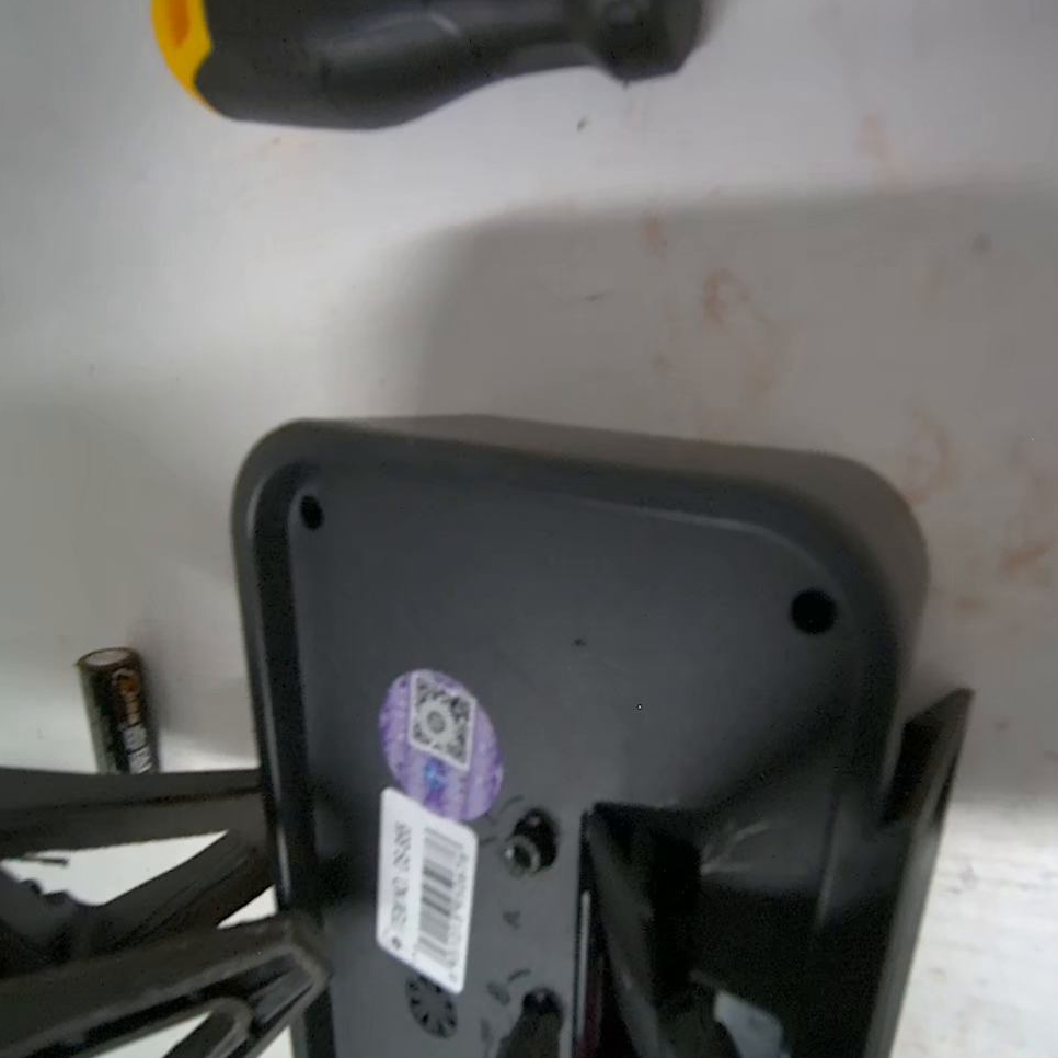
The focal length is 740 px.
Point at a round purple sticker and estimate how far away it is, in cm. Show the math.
Pixel: (433, 723)
Endpoints: (414, 670), (467, 821)
Size in the image = √((467 − 414)² + (821 − 670)²) = 160 px
Actual size ≈ 2.2 cm
Depth = focal length × actual size ÷ size in the image = 740 × 2.2 ÷ 160 = 10.2 cm
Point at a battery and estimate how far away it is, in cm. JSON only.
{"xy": [111, 668], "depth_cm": 19.6}
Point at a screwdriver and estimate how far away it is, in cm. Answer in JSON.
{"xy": [330, 57], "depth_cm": 10.4}
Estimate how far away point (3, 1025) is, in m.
0.093
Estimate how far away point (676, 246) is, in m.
0.110
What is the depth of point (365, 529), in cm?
10.5
